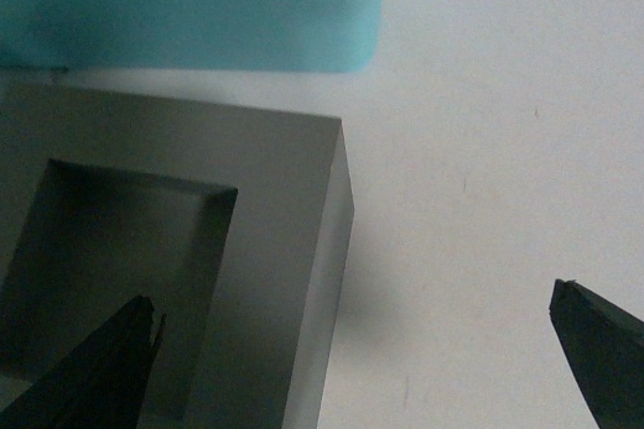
Question: Which gripper-frame move puts the fingers right at the square-recess cube located at (212,209)? Reply in plain English.
Answer: Looks like 2.8cm to the left, 0.4cm up and 2.8cm forward.

